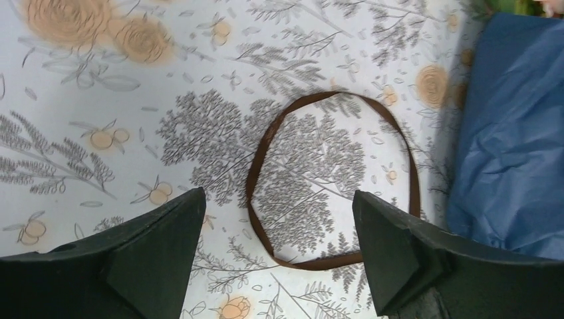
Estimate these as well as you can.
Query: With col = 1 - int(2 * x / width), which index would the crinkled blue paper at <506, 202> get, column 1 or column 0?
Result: Column 0
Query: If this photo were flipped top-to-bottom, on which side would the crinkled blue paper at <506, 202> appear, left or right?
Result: Right
